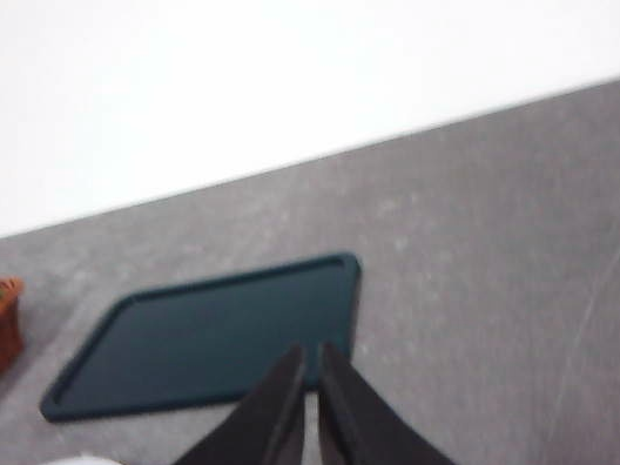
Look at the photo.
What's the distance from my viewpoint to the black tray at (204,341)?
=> It's 445 mm away.
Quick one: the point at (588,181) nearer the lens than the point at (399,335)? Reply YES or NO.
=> NO
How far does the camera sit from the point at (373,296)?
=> The camera is 427 mm from the point at (373,296).
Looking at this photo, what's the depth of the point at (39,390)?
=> The depth is 468 mm.
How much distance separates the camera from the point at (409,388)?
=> Depth: 334 mm.
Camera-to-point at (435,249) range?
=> Around 457 mm.
